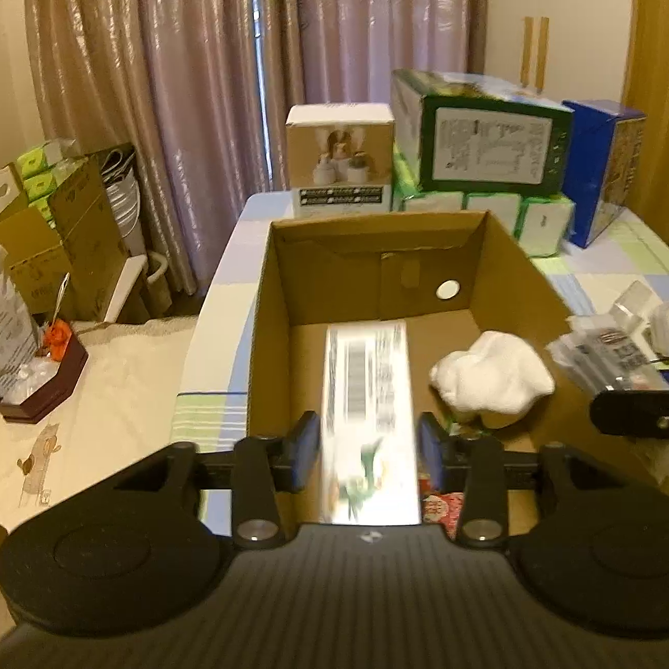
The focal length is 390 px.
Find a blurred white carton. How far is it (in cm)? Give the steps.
Position in the image: (368, 412)
Endpoints: (320, 423), (414, 423)
Size in the image = 414 − 320 = 94 px
Actual size ≈ 3.5 cm
Depth = focal length × actual size / size in the image = 390 × 3.5 / 94 = 14.5 cm
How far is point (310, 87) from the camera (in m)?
1.21
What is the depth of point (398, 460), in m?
0.13
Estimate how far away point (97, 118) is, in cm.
111.3
